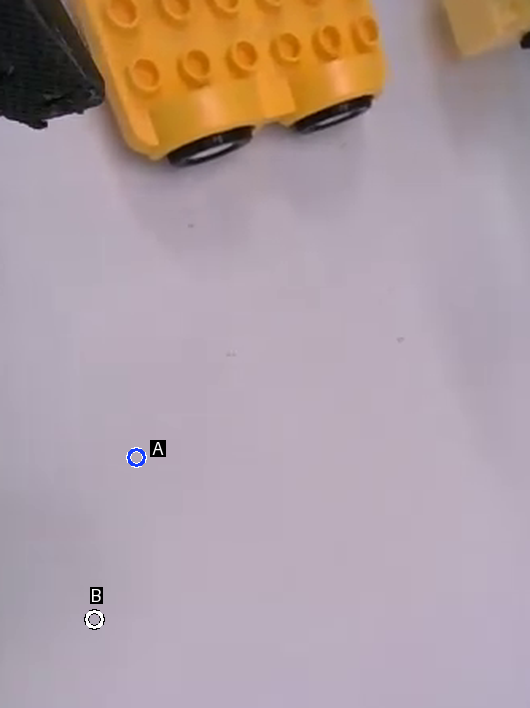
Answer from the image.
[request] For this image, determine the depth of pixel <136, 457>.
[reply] ~7.8 in
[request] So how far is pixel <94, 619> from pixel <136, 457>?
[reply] ~2.1 in
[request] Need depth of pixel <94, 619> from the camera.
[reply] ~7.6 in
